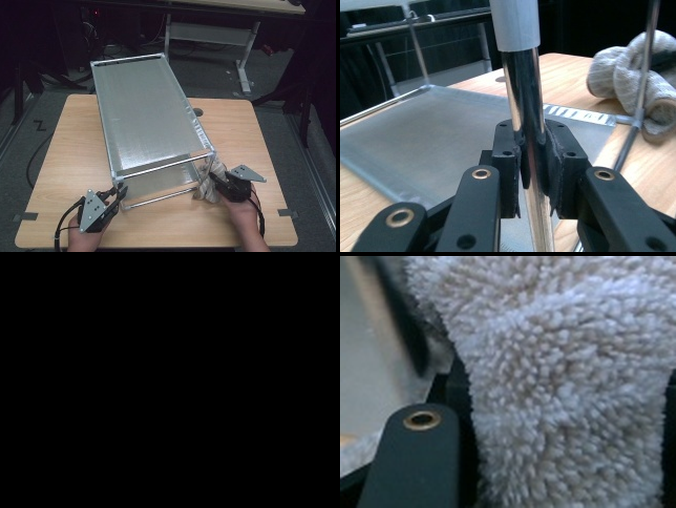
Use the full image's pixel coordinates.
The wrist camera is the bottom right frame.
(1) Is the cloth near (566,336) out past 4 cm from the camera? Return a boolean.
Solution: True
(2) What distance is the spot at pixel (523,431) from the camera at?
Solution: 7.7 cm.
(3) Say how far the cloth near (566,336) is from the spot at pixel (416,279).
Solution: 3.9 cm.
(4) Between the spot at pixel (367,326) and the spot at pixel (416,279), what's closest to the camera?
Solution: The spot at pixel (416,279).
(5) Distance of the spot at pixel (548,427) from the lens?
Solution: 7.6 cm.
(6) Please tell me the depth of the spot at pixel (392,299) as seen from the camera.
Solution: 10.3 cm.
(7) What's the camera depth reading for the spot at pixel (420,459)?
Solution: 6.7 cm.
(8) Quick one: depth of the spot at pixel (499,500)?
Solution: 7.9 cm.
